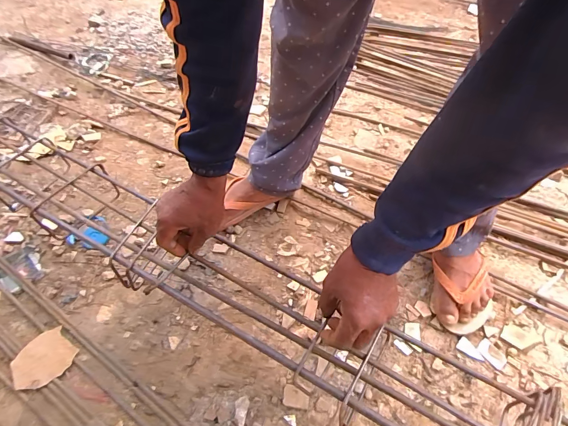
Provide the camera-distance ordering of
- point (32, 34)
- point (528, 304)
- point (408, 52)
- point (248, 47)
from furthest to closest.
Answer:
point (32, 34) → point (408, 52) → point (528, 304) → point (248, 47)

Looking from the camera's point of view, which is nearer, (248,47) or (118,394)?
(248,47)

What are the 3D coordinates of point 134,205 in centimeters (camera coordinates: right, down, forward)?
(-35.6, -1.8, 81.0)

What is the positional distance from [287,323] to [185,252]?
24.6 centimetres

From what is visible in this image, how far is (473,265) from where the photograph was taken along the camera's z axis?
0.622 metres

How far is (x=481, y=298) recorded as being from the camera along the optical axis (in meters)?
0.603

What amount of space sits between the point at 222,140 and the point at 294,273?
1.226 ft

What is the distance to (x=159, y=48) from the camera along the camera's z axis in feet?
4.048

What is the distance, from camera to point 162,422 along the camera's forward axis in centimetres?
53.2

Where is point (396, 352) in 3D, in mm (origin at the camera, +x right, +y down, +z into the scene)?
(201, 248, 600)

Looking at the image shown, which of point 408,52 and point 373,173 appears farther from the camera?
point 408,52

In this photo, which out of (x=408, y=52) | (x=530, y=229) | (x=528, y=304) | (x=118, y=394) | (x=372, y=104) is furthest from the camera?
(x=408, y=52)

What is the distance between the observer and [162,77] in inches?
44.93

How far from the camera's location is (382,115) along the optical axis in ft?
3.211

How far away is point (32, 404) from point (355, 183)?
75.0cm

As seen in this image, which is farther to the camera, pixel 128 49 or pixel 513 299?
pixel 128 49

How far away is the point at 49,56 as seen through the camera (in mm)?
1235

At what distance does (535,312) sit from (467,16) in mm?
1213

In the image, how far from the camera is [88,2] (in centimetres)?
154.8

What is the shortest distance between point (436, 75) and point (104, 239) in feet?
3.511

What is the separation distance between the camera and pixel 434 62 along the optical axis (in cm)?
112.6

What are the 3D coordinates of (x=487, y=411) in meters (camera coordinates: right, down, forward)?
(0.325, 0.317, 0.535)

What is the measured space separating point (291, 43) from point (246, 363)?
1.726ft
